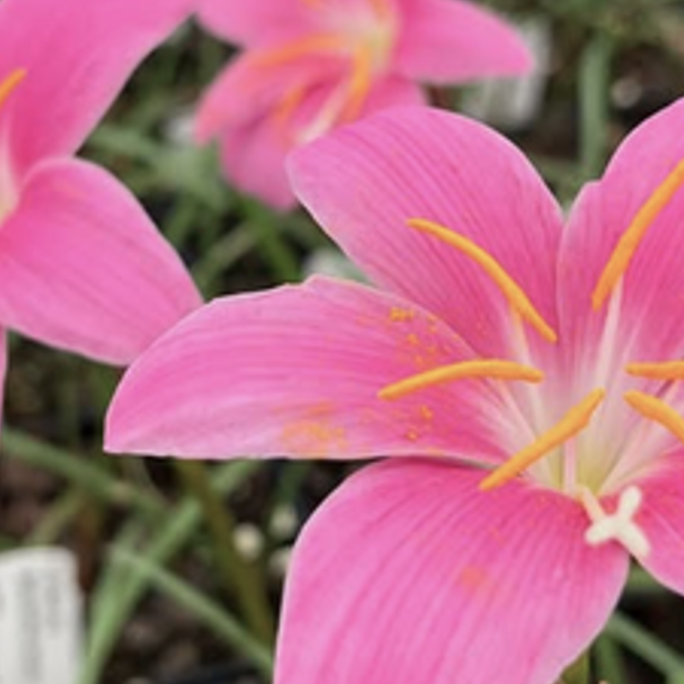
the plastic plant tag at pixel (x=19, y=636) depth estimate (inches) = 13.9
direct distance the pink petal at pixel (x=305, y=381)–the magenta flower at pixel (x=566, y=439) (inches) = 0.9
camera-to-magenta flower at pixel (x=566, y=439) distance (inches) = 8.8
